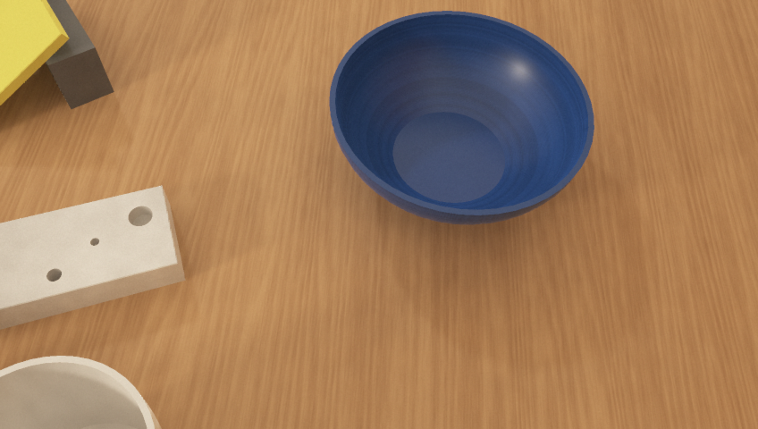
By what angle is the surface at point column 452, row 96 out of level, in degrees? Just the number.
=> 38
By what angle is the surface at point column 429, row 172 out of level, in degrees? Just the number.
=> 0
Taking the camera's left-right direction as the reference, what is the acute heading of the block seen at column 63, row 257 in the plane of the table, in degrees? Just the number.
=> 19
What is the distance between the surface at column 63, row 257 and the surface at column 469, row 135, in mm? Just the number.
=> 276
